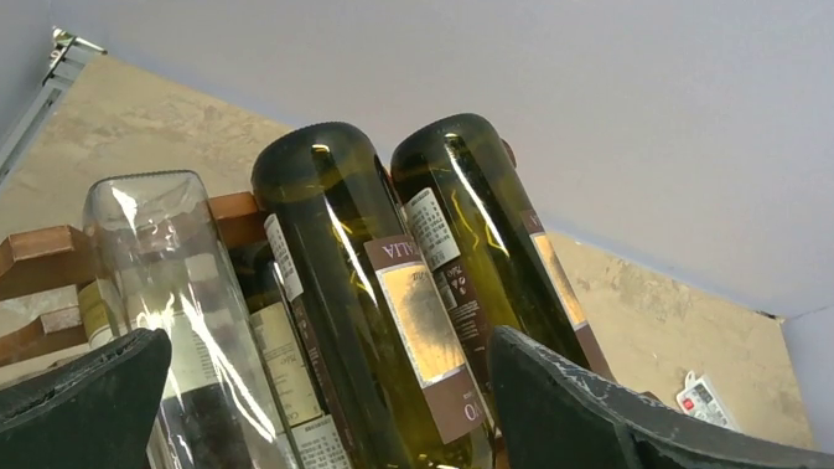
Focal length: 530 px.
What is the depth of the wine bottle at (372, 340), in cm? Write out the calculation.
Actual size ≈ 7.1 cm
Edge pixels: (314, 364), (445, 311)
Size in pixels = √((445 - 314)² + (364 - 311)²) = 141 px
Distance = focal length × actual size / size in pixels = 530 × 7.1 / 141 = 26.7 cm
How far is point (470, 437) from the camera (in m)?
0.25
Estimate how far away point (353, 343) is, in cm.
25.5
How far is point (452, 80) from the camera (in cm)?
59.9
